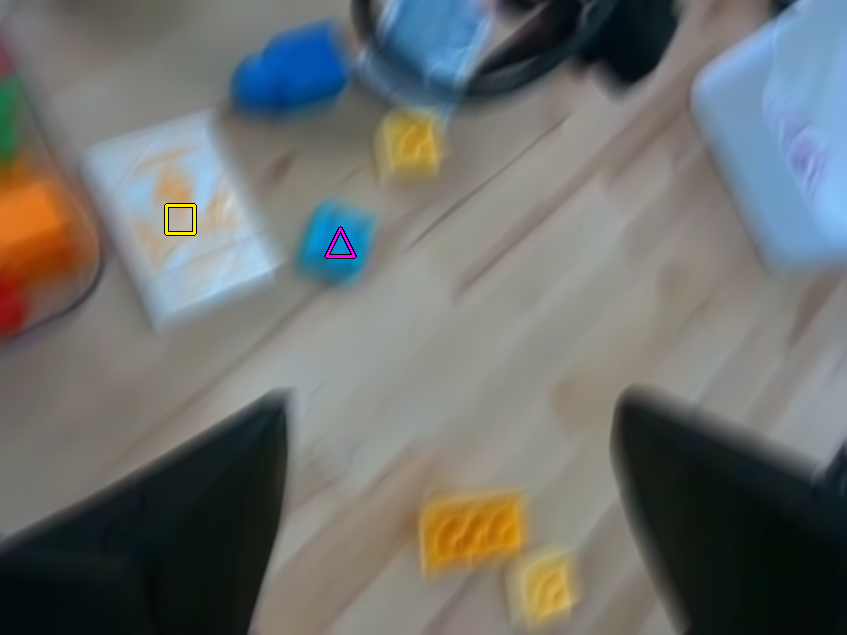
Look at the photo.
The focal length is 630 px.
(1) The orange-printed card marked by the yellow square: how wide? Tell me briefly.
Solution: Maybe 6.5 cm.
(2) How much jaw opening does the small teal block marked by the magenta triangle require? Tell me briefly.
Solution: 3.6 cm wide.
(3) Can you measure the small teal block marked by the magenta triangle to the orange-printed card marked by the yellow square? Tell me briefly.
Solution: Best guess: 8.5 cm.
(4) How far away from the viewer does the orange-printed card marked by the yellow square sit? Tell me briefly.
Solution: Estimated at 31.5 cm.
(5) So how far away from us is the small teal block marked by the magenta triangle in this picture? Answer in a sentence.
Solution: It's roughly 34.7 cm from the lens.
